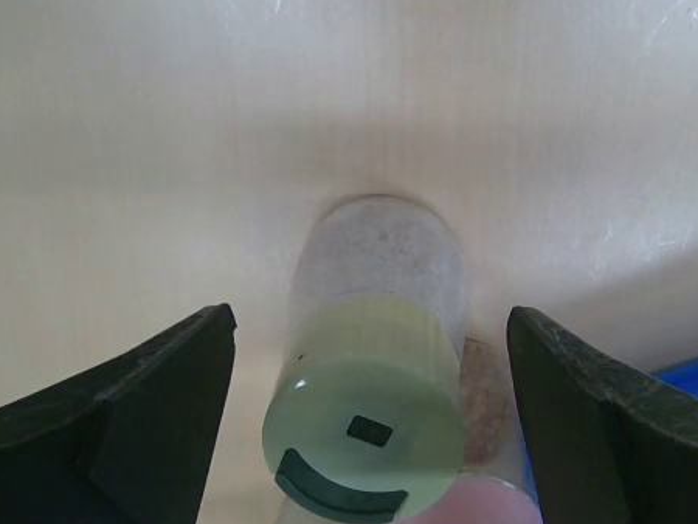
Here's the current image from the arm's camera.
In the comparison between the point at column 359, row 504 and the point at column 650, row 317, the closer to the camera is the point at column 359, row 504.
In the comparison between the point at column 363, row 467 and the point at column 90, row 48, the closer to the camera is the point at column 363, row 467.
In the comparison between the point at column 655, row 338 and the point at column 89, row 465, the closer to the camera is the point at column 89, row 465.
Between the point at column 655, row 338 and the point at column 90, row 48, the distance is 239mm.
